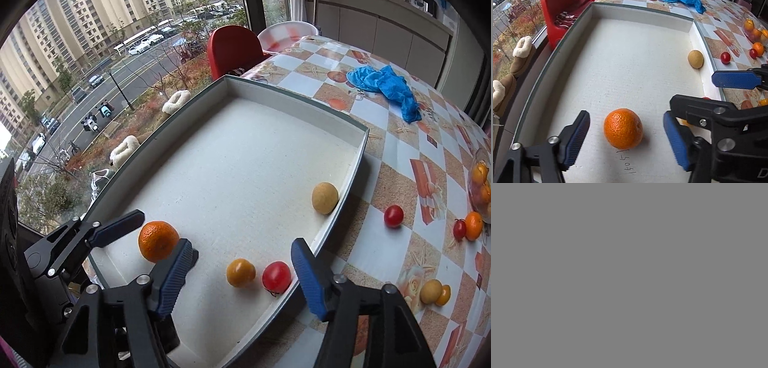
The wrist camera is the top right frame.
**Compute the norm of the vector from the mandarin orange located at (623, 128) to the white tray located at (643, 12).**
21.9 cm

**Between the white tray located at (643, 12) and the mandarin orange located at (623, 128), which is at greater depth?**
the white tray

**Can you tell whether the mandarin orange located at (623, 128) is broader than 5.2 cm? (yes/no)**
no

